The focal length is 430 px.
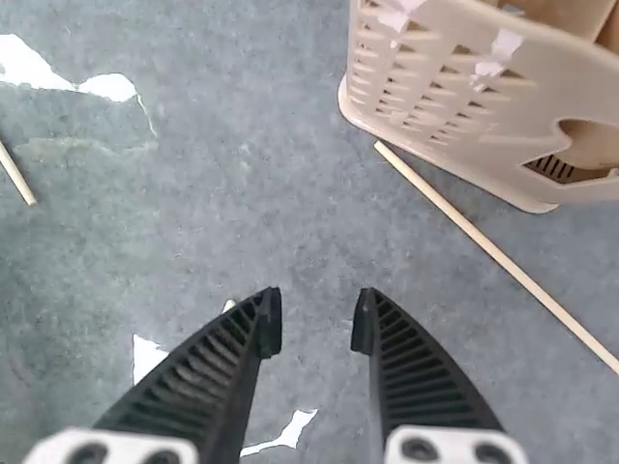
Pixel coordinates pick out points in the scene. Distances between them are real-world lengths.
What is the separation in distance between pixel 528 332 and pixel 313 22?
219mm

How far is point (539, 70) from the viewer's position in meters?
0.116

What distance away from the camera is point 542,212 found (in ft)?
0.821

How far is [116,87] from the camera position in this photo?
0.851 feet

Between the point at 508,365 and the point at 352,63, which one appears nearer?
the point at 352,63

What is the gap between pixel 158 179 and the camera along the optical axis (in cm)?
25.9

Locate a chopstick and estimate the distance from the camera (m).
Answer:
[493, 255], 0.254 m

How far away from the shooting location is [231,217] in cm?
25.8

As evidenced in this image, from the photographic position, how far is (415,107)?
0.193 metres

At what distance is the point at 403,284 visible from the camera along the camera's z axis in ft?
0.837

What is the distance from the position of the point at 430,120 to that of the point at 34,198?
230 mm

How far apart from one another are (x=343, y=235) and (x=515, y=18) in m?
0.165

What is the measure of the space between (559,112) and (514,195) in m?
0.120

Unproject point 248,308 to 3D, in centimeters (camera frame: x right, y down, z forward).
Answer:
(-2.0, 2.2, 12.3)

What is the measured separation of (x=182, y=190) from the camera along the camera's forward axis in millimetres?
259

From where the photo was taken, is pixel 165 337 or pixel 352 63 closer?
pixel 352 63

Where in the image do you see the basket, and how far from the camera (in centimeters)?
[464, 97], 15.6 centimeters

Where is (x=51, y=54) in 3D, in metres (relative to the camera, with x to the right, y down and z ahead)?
(-0.160, -0.106, 0.260)
